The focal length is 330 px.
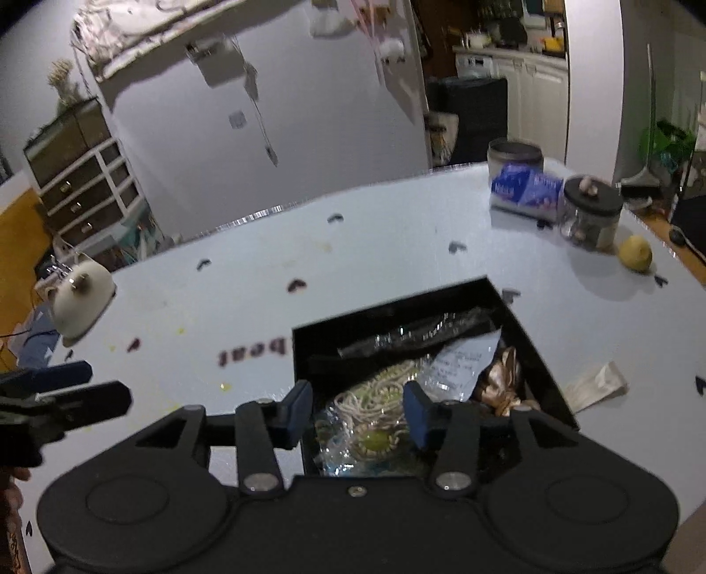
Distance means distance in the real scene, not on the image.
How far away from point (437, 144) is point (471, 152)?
16.4 cm

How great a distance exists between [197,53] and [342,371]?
1.112 metres

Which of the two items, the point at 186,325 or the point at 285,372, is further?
the point at 186,325

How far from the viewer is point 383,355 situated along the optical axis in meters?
0.282

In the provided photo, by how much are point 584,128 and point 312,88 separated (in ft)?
4.869

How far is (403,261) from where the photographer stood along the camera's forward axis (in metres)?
0.447

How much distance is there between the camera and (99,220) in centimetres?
85.2

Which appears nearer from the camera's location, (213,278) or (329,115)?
(213,278)

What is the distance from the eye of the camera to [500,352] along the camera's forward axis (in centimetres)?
26.7

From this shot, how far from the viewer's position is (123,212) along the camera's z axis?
2.924 feet

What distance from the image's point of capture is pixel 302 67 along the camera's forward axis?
87.8cm

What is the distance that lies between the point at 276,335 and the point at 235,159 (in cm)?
95.3

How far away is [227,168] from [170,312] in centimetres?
82.3

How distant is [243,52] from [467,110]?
2.869ft

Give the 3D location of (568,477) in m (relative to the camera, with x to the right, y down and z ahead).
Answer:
(0.042, 0.034, 0.050)

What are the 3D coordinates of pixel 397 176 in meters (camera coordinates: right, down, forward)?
(0.145, -0.514, 1.227)

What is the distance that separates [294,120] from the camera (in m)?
1.010

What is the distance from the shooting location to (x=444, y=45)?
233.4 centimetres

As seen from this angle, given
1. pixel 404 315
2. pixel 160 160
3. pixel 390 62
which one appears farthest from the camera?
pixel 160 160

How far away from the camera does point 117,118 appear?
31.71 inches

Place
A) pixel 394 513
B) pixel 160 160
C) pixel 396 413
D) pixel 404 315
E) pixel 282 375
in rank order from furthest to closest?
1. pixel 160 160
2. pixel 282 375
3. pixel 404 315
4. pixel 396 413
5. pixel 394 513

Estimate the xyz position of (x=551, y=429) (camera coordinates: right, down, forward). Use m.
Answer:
(0.052, 0.033, 0.074)

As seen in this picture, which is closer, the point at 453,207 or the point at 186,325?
the point at 186,325
